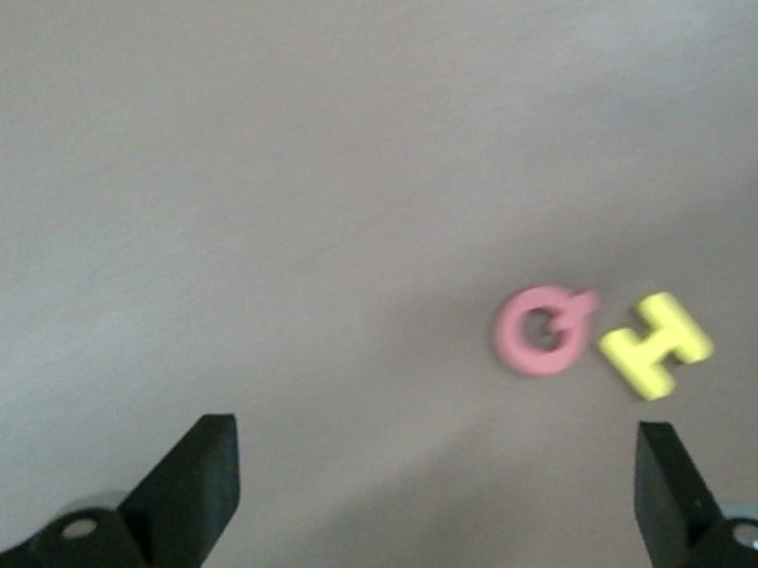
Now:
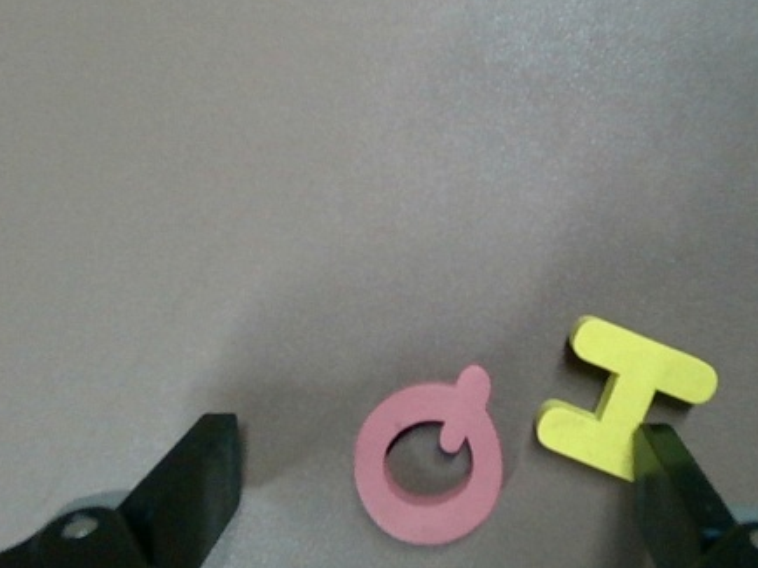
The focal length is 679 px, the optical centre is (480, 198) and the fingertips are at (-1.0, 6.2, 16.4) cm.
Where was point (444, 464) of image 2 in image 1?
[545, 335]
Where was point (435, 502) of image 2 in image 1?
[534, 353]
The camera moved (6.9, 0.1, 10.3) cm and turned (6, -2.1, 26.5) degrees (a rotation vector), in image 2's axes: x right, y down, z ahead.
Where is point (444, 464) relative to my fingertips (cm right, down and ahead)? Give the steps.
In image 1: (545, 335)
Lens distortion: small
With the camera's turn undone = (545, 335) rotated by (-6, 2.1, -26.5) degrees = (644, 358)
Parallax in x = 644 - 444 = 200 px
Pixels from centre = 644 - 480 = 164 px
Depth = (focal length * move right - pixels from centre * move ahead) / parallax = (679 * 6.9 - 164 * 10.3) / 200 = (4685.1 - 1689.2) / 200 = 2995.9 / 200 = 15.0 cm
Right of the camera = (x - centre x) * depth / focal length = (444 - 480) * 15.0 / 679 = -0.8 cm
Down from the camera = (y - centre y) * depth / focal length = (464 - 198) * 15.0 / 679 = 5.9 cm
Offset = (right, down, depth) - fingertips = (-0.8, 5.9, 15.0) - (-1.0, 6.2, 16.4) = (0.2, -0.3, -1.4) cm
Between the fingers? yes
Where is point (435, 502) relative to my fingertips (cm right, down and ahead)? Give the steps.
In image 1: (534, 353)
Lens distortion: small
With the camera's turn undone = (534, 353) rotated by (-6, 2.1, -26.5) degrees = (642, 380)
Parallax in x = 642 - 435 = 207 px
Pixels from centre = 642 - 480 = 162 px
Depth = (focal length * move right - pixels from centre * move ahead) / parallax = (679 * 6.9 - 162 * 10.3) / 207 = (4685.1 - 1668.6) / 207 = 3016.5 / 207 = 14.6 cm
Right of the camera = (x - centre x) * depth / focal length = (435 - 480) * 14.6 / 679 = -1.0 cm
Down from the camera = (y - centre y) * depth / focal length = (502 - 198) * 14.6 / 679 = 6.5 cm
Offset = (right, down, depth) - fingertips = (-1.0, 6.5, 14.6) - (-1.0, 6.2, 16.4) = (0.0, 0.3, -1.8) cm
Between the fingers? yes
